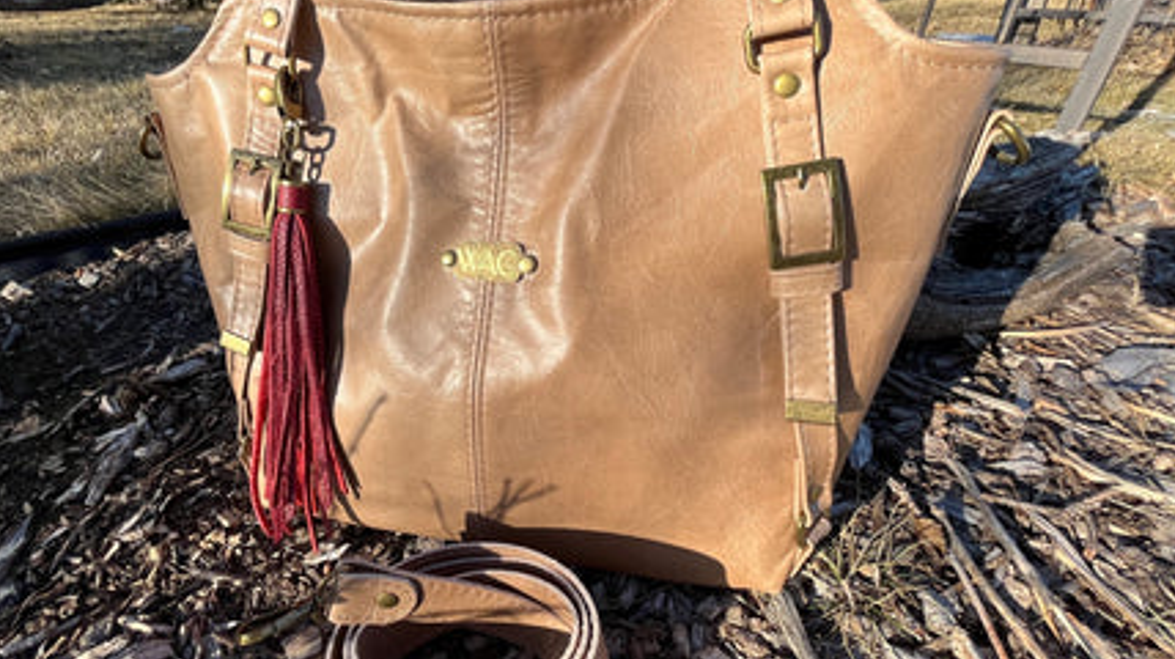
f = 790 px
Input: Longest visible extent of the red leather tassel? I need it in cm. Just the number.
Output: 18.0
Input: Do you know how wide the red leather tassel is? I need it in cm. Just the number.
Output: 3.2
